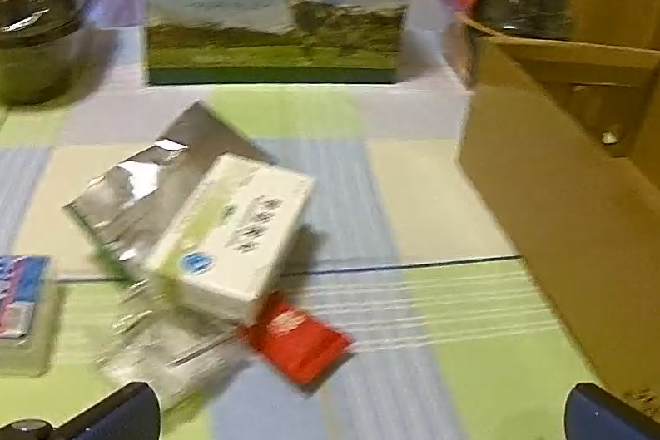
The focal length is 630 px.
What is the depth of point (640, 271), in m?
0.341
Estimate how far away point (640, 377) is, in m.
0.348
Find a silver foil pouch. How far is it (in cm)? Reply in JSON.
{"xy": [134, 191], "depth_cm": 40.2}
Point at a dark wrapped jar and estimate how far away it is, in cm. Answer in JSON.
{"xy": [30, 9], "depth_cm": 48.3}
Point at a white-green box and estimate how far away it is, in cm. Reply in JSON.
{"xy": [233, 237], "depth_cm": 37.6}
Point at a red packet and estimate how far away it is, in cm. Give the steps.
Position in the image: (296, 345)
Edge pixels: (275, 369), (316, 316)
Size in the image = √((316 - 275)² + (369 - 316)²) = 67 px
True size ≈ 4.1 cm
Distance from the camera = focal length × true size / size in the image = 630 × 4.1 / 67 = 38.6 cm
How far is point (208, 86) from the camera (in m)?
0.623
